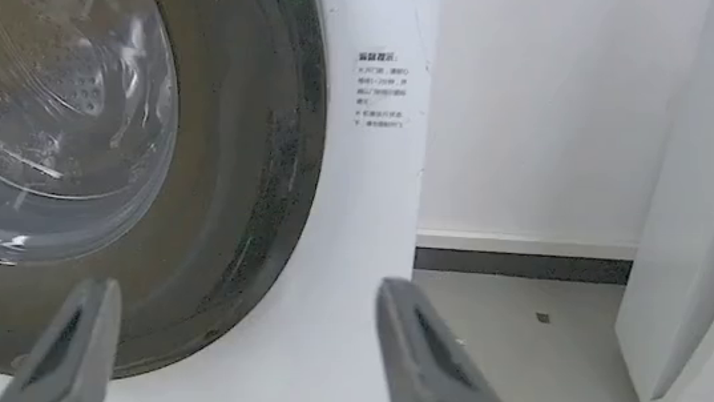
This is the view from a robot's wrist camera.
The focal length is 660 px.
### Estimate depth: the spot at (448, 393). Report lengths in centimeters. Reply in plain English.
Measured from the camera, the spot at (448, 393) is 8.7 cm away.

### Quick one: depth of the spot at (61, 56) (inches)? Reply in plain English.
The spot at (61, 56) is at a depth of 17.8 in.

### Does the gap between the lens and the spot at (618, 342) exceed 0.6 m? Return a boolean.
true

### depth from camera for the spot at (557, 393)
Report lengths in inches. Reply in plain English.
Along the camera's viewing axis, the spot at (557, 393) is 33.6 in out.

